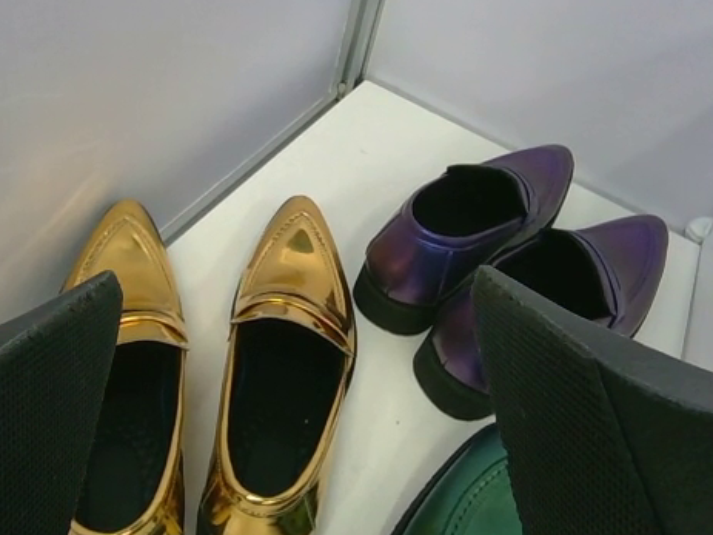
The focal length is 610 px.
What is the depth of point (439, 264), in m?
0.44
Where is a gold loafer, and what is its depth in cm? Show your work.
Location: (291, 341)
Edge pixels: (224, 379), (342, 399)
Span in pixels = √((342 - 224)² + (399 - 379)²) = 120 px
Physical span ≈ 7.0 cm
Depth = focal length × physical span / span in pixels = 610 × 7.0 / 120 = 35.6 cm
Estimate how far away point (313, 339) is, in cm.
38.7
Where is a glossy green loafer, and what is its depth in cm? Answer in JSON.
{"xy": [462, 528], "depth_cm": 34.5}
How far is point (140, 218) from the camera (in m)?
0.48
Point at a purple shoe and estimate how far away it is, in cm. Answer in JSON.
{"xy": [479, 210], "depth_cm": 49.9}
